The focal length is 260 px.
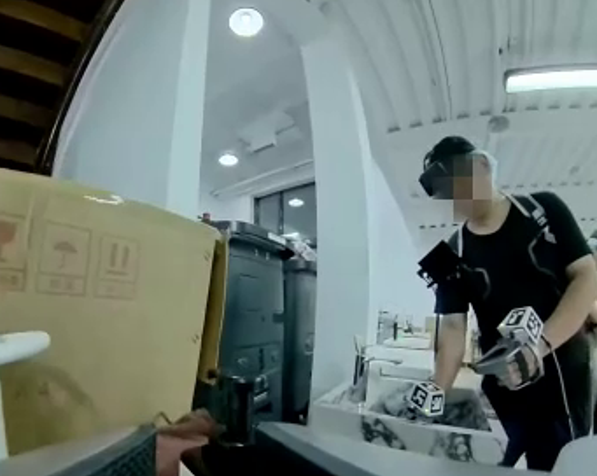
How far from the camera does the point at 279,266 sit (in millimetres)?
1197

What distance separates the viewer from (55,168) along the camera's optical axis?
147.4 centimetres

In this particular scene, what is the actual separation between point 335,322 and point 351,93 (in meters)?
1.18

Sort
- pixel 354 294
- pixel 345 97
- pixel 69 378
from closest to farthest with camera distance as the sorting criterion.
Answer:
pixel 69 378 < pixel 354 294 < pixel 345 97

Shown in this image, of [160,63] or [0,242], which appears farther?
[160,63]

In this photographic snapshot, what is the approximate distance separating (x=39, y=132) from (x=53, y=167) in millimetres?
542

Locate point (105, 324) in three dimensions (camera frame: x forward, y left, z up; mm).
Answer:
(219, 202, -88)

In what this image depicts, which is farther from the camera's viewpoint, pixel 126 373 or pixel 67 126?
pixel 67 126

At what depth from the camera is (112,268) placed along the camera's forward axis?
0.23m

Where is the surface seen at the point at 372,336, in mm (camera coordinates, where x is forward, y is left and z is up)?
(1193, -352, -431)

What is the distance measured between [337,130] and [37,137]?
72.16 inches

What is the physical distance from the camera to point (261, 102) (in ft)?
15.39

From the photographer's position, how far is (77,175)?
3.423ft

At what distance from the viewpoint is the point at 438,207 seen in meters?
4.94

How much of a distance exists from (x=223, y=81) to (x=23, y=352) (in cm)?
484.4

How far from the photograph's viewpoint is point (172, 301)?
0.31m

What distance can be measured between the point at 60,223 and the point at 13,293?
8.2cm

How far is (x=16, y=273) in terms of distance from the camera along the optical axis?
14.2cm

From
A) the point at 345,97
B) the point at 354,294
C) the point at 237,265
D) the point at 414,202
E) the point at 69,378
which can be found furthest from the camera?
the point at 414,202

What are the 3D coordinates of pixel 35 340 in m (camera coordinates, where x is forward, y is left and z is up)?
(0.105, 0.167, -0.061)

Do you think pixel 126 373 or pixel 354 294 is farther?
pixel 354 294

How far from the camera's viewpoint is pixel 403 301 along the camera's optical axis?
5418mm

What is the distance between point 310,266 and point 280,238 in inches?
24.16
